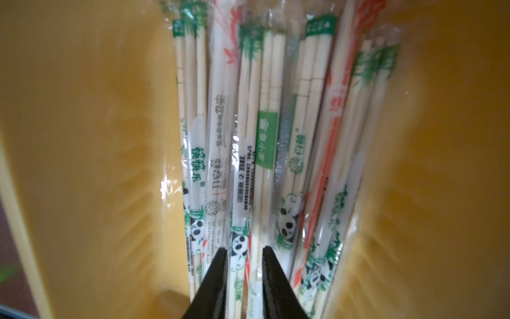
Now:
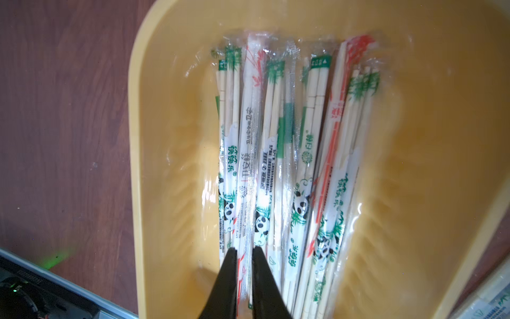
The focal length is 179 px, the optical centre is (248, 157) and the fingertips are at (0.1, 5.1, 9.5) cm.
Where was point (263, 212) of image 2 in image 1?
[241, 230]
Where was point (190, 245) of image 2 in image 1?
[150, 268]
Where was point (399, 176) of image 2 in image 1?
[410, 187]
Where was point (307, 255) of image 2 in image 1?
[293, 284]
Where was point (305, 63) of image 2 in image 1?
[295, 30]
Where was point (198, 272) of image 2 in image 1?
[163, 296]
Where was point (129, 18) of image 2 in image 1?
out of view
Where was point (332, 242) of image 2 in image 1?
[324, 268]
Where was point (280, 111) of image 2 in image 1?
[260, 100]
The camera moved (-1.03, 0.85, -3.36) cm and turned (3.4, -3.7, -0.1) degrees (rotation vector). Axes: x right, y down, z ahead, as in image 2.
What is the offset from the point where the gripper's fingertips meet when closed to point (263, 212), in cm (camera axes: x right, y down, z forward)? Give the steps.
In image 1: (241, 230)
Lens distortion: small
Corrected for the turn = (241, 230) rotated by (-3.4, 3.7, 0.1) degrees = (252, 243)
Disparity in y = 243 - 212 = 31 px
Pixels from centre = 243 - 157 = 86 px
Depth = (focal length · move down - pixels from centre · move ahead) / disparity = (179 · 0.85 - 86 · (-3.36)) / 31 = (152.15 - (-288.96)) / 31 = 441.11 / 31 = 14.2 cm
Right of the camera ≈ 1.2 cm
Down from the camera ≈ 4.1 cm
From the fingertips = (right, down, depth) - fingertips = (1.2, 4.1, 14.2) - (0.1, 5.1, 9.5) = (1.1, -1.0, 4.7) cm
Between the fingers? no
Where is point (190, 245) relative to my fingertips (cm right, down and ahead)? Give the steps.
In image 1: (150, 268)
Lens distortion: small
Corrected for the turn = (150, 268) rotated by (-3.4, 3.7, 0.1) degrees = (161, 279)
Disparity in y = 279 - 245 = 34 px
Pixels from centre = 279 - 157 = 122 px
Depth = (focal length · move down - pixels from centre · move ahead) / disparity = (179 · 0.85 - 122 · (-3.36)) / 34 = (152.15 - (-409.92)) / 34 = 562.07 / 34 = 16.5 cm
Right of the camera ≈ -5.3 cm
Down from the camera ≈ 7.6 cm
From the fingertips = (right, down, depth) - fingertips = (-5.3, 7.6, 16.5) - (0.1, 5.1, 9.5) = (-5.4, 2.5, 7.0) cm
Between the fingers? no
